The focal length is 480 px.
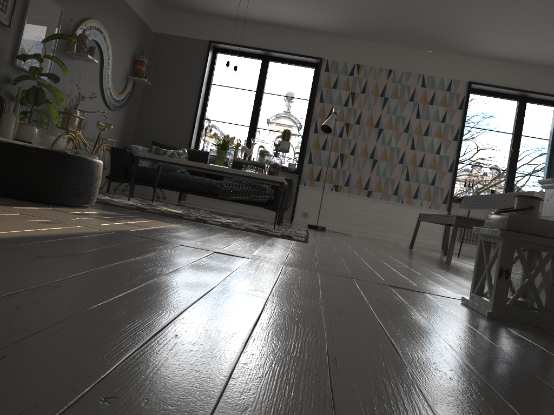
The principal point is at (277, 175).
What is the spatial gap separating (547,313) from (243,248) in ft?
4.61

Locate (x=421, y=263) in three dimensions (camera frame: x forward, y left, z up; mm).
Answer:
(3781, -1143, -705)

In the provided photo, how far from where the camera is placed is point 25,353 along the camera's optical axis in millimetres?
666

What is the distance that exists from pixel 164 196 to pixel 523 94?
5.75m

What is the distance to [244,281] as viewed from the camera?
5.14 ft

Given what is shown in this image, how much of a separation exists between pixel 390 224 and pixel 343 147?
1374 millimetres

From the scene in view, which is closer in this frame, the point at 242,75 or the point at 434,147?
the point at 434,147

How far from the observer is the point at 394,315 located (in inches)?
56.7

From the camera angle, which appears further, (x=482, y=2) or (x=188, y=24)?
(x=188, y=24)

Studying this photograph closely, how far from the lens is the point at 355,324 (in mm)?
1239

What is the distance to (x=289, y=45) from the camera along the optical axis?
7584 mm

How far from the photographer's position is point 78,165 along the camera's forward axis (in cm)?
306

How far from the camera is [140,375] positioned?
0.67m

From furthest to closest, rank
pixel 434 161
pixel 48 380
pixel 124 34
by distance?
pixel 434 161
pixel 124 34
pixel 48 380

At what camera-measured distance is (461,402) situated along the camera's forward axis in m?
0.80

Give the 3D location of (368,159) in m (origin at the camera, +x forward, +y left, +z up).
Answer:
(7.38, -1.40, 0.23)

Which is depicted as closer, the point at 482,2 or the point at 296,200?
the point at 482,2

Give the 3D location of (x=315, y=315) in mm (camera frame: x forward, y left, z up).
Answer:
(1253, -101, -369)

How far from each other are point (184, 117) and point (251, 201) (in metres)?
2.51

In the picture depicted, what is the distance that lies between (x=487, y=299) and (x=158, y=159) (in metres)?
3.41

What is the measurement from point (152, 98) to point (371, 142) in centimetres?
354

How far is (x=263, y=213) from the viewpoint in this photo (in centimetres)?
770

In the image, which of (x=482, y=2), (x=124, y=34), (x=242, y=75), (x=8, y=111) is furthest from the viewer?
(x=242, y=75)
